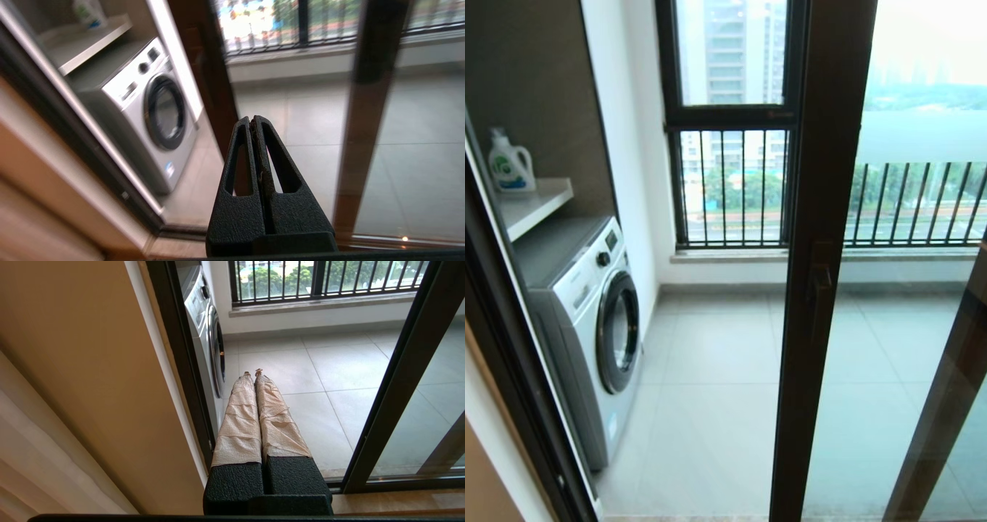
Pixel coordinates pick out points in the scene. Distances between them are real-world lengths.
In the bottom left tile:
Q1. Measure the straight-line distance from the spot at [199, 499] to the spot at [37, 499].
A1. 42.4 cm

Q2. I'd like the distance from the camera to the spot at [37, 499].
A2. 32.8 cm

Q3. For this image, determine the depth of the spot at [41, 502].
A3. 33.3 cm

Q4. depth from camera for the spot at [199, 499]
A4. 68.0 cm

